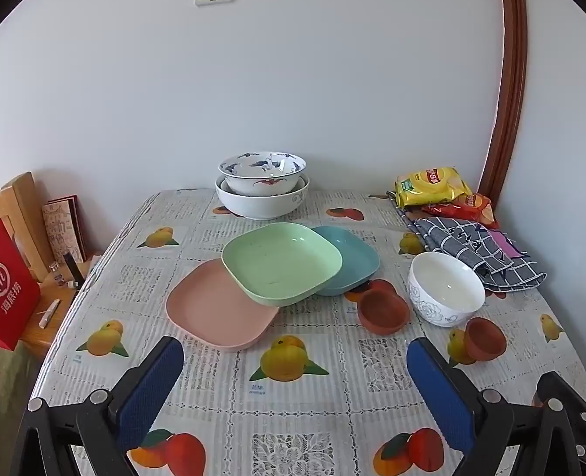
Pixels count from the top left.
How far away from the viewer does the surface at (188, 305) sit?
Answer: 33.1 cm
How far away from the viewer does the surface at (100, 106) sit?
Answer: 51.6 cm
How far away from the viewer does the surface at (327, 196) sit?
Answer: 65.3 cm
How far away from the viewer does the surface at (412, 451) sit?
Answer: 18.5 cm
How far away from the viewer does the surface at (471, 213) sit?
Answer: 53.2 cm
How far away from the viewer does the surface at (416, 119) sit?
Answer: 59.7 cm
